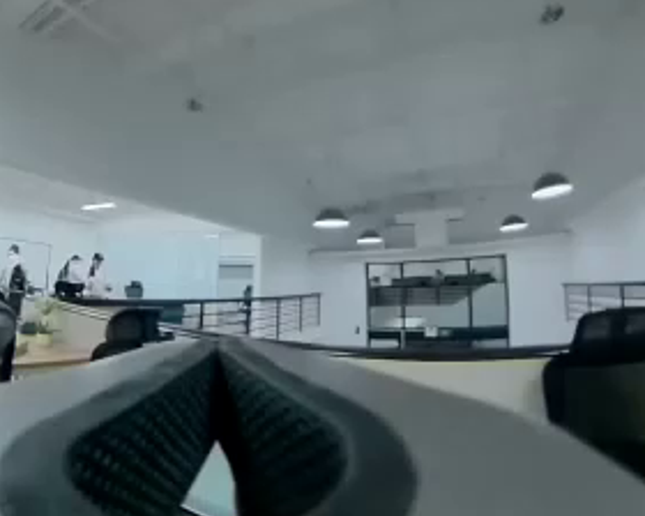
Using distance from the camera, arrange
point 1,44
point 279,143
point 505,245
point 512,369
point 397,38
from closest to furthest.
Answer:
1. point 512,369
2. point 1,44
3. point 397,38
4. point 279,143
5. point 505,245

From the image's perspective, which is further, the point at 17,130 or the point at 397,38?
the point at 397,38

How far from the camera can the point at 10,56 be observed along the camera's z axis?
1851mm

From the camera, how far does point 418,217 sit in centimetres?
731.7

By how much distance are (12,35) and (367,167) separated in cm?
550.6

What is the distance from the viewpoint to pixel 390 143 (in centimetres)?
529.3

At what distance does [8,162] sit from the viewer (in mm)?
2123

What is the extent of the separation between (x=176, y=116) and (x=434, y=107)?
3.361m

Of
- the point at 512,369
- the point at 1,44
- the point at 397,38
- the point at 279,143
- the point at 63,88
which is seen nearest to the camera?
the point at 512,369

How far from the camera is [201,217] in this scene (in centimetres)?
450.5

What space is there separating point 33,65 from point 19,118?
53.2 cm

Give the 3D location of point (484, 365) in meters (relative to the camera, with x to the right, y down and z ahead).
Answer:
(0.641, 0.432, 1.420)

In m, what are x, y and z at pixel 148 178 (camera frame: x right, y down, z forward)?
(-1.975, -0.858, 3.585)

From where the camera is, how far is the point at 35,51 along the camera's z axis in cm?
204.2

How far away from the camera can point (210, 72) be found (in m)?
3.352

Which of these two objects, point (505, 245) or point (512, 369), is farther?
point (505, 245)

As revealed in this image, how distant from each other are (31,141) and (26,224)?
4.162 metres

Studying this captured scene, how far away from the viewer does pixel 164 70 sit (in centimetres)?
319.3

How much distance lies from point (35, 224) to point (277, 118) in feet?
16.809

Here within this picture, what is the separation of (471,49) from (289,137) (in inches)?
108.29

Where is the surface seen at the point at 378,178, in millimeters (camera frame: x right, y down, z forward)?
(1084, -1439, 6557)

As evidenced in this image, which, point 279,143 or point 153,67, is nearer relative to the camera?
point 153,67

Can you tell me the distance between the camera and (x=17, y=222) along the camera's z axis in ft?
16.404
